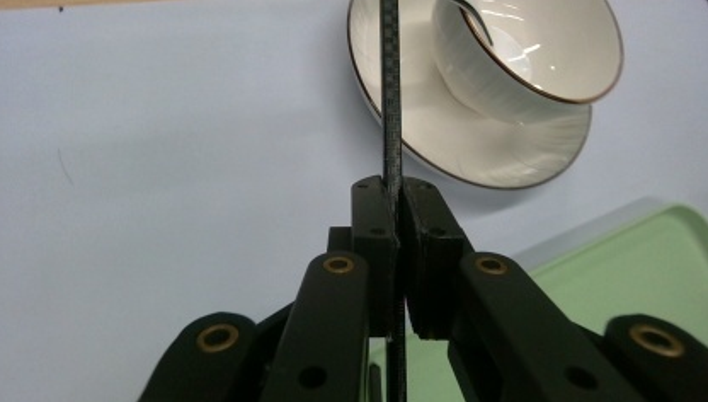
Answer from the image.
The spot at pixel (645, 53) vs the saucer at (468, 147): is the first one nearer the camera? No.
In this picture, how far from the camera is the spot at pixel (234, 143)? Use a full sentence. The spot at pixel (234, 143) lies at roughly 8.2 inches from the camera.
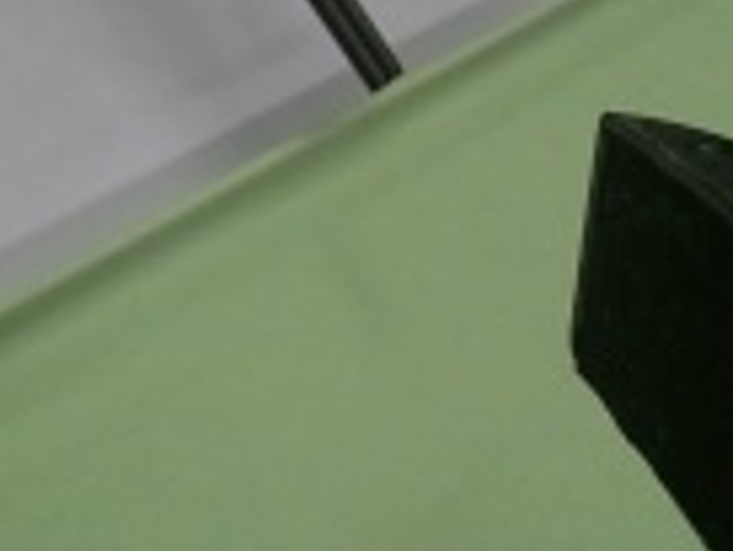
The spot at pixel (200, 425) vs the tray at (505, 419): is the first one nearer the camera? Yes.
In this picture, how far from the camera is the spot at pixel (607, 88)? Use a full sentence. The spot at pixel (607, 88) lies at roughly 11.9 inches from the camera.
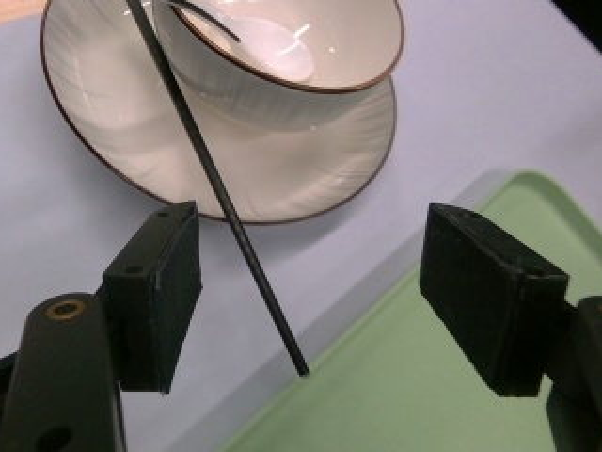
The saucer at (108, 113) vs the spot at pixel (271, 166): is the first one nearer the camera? Yes.
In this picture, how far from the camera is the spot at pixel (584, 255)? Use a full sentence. The spot at pixel (584, 255) lies at roughly 11.4 inches from the camera.
